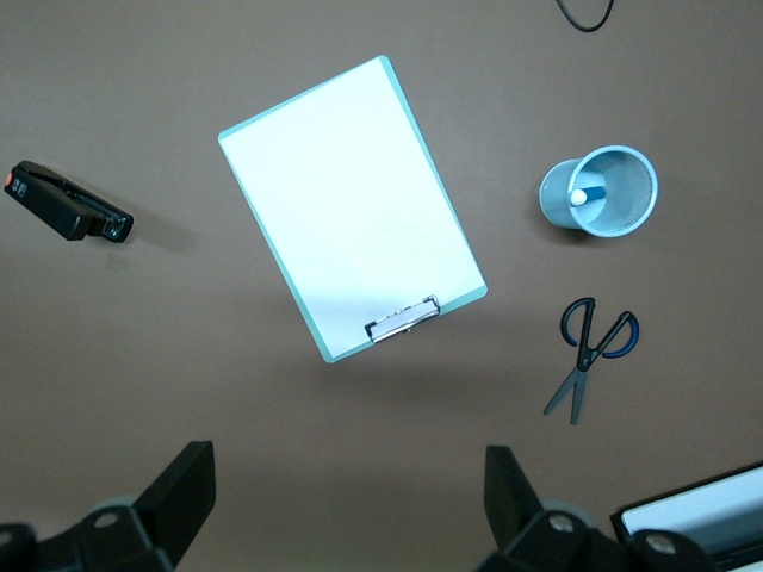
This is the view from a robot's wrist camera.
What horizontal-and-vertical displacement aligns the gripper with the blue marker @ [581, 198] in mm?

201 right and 113 up

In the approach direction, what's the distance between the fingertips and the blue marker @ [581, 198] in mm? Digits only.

288

